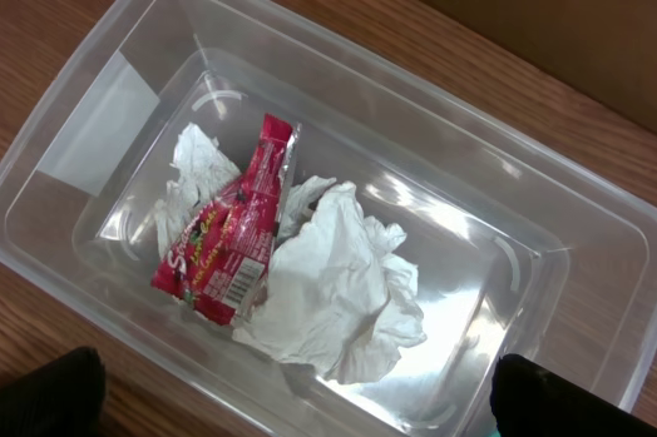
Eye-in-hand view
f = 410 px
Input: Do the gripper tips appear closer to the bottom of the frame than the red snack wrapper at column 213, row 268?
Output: yes
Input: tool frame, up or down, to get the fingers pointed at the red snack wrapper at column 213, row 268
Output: down
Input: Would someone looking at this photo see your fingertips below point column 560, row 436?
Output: no
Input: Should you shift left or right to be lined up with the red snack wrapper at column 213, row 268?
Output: left
